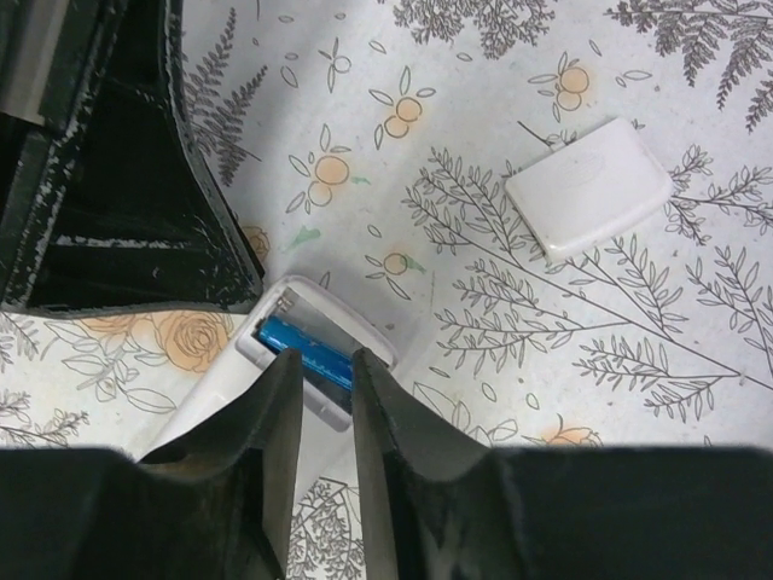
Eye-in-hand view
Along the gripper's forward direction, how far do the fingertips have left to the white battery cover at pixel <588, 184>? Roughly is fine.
0.07m
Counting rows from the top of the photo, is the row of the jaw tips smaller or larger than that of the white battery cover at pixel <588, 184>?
Larger
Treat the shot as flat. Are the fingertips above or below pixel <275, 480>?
Above
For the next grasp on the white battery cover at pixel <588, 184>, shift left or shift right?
Right
